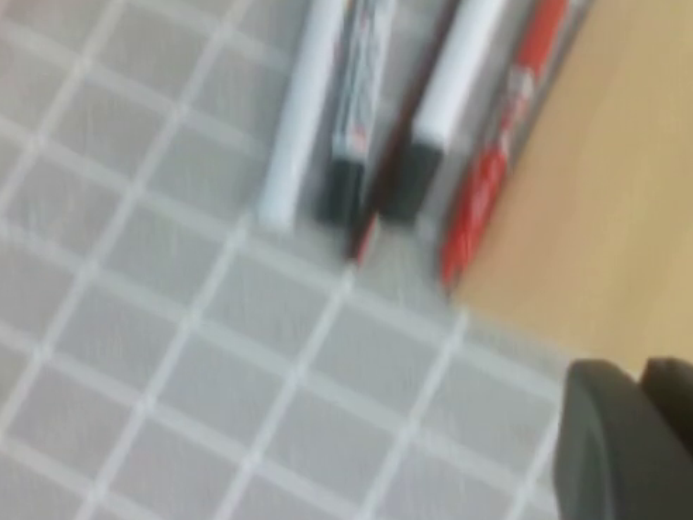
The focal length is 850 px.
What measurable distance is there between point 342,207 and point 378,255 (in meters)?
0.024

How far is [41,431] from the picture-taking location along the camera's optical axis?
331 mm

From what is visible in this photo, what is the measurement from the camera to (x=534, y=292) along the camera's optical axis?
1.075 feet

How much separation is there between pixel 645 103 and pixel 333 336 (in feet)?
0.492

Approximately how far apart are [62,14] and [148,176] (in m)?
0.082

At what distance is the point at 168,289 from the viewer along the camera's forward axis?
339 millimetres

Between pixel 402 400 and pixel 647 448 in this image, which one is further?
pixel 402 400

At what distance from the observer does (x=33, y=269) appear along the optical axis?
0.341 metres

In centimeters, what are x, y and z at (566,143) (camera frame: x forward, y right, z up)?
(33.6, 8.5, 4.5)

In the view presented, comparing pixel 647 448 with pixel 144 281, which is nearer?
pixel 647 448

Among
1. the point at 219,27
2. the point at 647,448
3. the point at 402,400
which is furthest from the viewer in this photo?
the point at 219,27

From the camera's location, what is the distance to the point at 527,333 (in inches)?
12.92

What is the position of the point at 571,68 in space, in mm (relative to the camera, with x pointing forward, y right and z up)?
(342, 88, 75)

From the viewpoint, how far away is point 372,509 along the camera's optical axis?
32.4cm

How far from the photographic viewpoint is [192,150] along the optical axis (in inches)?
13.67

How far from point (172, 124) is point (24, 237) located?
0.076 meters

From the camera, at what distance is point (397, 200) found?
0.335 meters

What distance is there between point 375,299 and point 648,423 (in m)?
0.246

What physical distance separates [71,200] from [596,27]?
0.222m

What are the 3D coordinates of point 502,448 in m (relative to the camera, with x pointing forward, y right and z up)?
(0.326, 0.058, -0.071)

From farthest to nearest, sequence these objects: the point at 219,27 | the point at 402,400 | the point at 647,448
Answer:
the point at 219,27 > the point at 402,400 > the point at 647,448

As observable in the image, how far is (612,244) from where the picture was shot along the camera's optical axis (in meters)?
0.328
